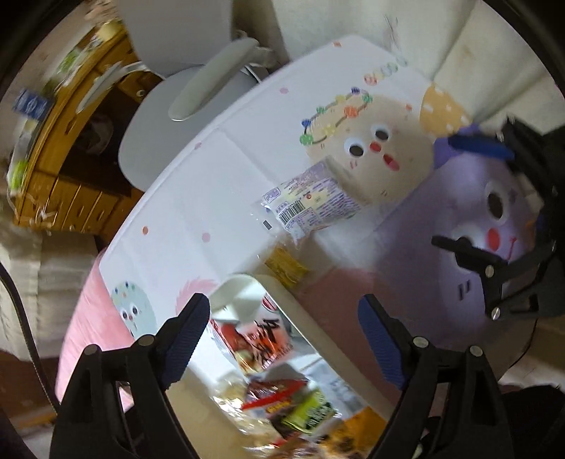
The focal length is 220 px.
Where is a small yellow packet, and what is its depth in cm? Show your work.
Location: (286, 265)
Opposite edges: (271, 253), (300, 282)
Span in pixels = sqrt((300 - 271)**2 + (282 - 253)**2) = 41 px
Actual span ~ 4.4 cm
Depth = focal length * actual span / span in pixels = 220 * 4.4 / 41 = 23.6 cm
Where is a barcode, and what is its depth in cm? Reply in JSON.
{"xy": [291, 212], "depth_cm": 21.4}
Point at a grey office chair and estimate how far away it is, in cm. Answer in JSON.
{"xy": [198, 88], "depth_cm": 26.5}
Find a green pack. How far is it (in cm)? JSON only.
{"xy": [311, 413], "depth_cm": 19.6}
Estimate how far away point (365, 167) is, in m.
0.238
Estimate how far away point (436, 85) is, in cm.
22.1
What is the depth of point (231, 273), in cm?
25.8
